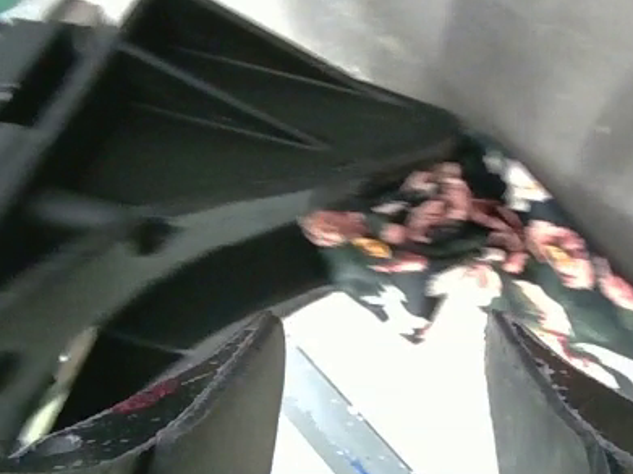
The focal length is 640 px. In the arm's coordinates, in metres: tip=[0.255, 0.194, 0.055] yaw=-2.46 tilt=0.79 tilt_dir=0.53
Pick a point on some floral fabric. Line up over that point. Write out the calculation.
Floral fabric: at (468, 228)
Spot straight below the gripper: (429, 289)
Gap right in the picture ≈ -0.002 m
Gap up in the picture ≈ 0.009 m
Picture right, in the arm's axes = (cos(yaw), sin(yaw)) = (cos(-2.46), sin(-2.46)) = (-0.777, -0.630)
Picture up, in the arm's axes = (-sin(yaw), cos(yaw)) = (0.630, -0.777)
Move = gap right × picture right + gap up × picture up = -0.002 × (-0.777, -0.630) + 0.009 × (0.630, -0.777) = (0.007, -0.006) m
Goal = tip + move = (0.255, 0.194) + (0.007, -0.006) = (0.262, 0.188) m
Length of the move = √(0.007² + (-0.006)²) = 0.009 m
Lined up before the move (within 0.02 m)? 0.009 < 0.02, so yes
